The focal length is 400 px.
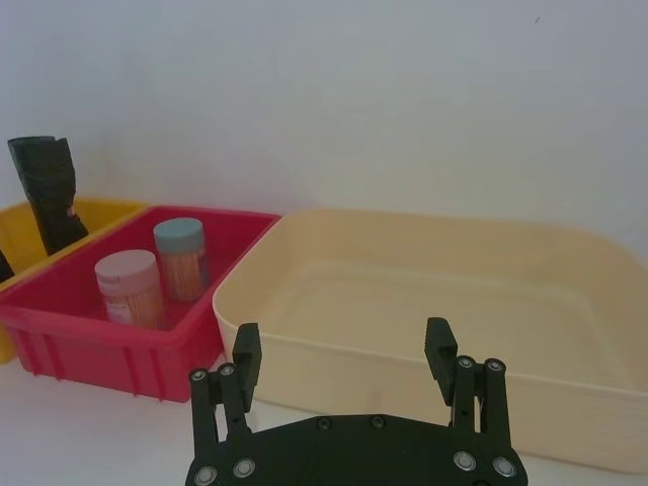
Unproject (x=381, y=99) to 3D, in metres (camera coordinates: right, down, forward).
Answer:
(0.061, -0.154, 0.431)

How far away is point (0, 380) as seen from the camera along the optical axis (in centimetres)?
33.7

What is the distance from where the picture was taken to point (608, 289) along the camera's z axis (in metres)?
0.402

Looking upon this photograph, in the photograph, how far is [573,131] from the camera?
1.324ft

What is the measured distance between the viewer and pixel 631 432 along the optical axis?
0.779ft

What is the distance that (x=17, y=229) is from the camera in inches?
20.26

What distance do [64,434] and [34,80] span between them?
456mm

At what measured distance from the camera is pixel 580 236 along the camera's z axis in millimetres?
429

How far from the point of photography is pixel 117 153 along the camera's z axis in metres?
0.530

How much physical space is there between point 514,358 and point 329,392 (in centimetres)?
18.7

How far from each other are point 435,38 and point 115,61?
1.223 feet

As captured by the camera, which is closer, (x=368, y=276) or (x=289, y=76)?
(x=289, y=76)

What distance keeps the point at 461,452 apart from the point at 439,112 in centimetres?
38.4

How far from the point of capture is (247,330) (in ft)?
0.524

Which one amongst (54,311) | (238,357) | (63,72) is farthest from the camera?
(63,72)

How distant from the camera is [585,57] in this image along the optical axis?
1.232 ft

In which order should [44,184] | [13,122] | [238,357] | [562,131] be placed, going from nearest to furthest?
[238,357]
[562,131]
[44,184]
[13,122]

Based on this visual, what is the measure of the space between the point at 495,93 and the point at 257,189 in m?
0.291

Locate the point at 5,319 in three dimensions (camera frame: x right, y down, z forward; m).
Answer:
(-0.244, 0.059, 0.303)

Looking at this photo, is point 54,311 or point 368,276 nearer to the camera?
point 54,311

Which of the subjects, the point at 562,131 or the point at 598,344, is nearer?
the point at 598,344

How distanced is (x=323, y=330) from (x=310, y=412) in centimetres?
10.4

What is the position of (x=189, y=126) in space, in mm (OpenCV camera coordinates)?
(-166, -144, 492)
